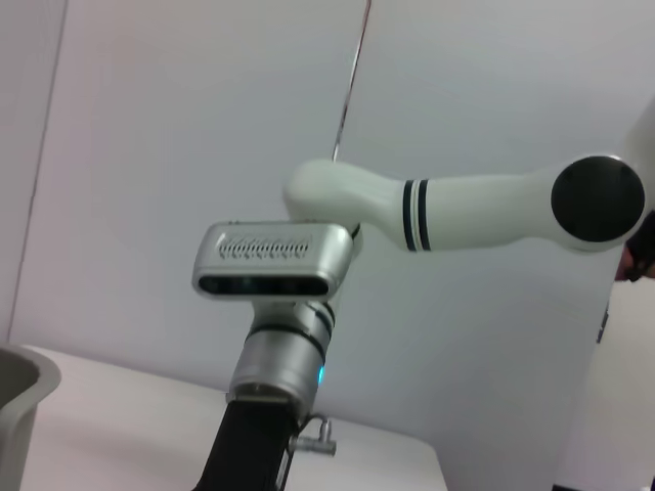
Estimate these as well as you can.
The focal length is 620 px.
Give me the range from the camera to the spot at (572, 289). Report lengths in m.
About 0.84 m
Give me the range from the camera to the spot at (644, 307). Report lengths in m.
About 2.10 m
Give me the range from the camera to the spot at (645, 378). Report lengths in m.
About 2.13 m
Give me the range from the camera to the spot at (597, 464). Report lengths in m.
About 2.17 m
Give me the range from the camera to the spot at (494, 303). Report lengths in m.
About 0.84 m
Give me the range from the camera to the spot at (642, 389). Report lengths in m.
About 2.14 m
